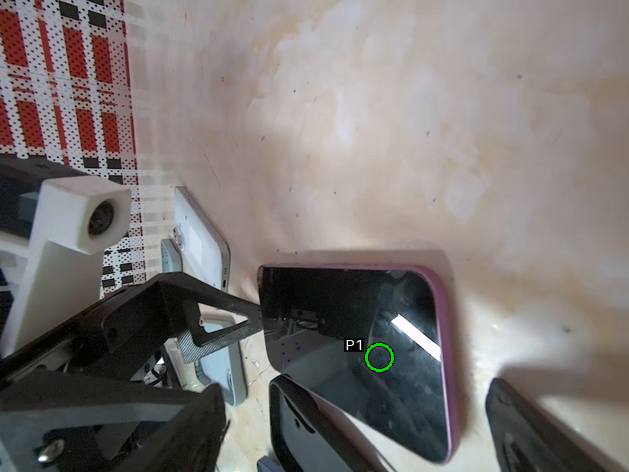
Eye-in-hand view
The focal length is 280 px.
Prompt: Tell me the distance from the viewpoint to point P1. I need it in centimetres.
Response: 12.1

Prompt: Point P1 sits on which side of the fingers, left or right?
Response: right

